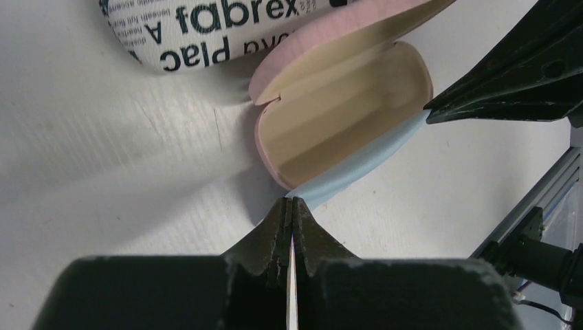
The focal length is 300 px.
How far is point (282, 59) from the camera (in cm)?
12.1
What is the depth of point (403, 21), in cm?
18.2
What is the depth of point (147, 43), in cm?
11.9
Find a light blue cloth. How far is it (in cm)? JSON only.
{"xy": [331, 182], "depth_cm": 17.1}
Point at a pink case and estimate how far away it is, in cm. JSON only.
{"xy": [367, 56], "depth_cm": 20.9}
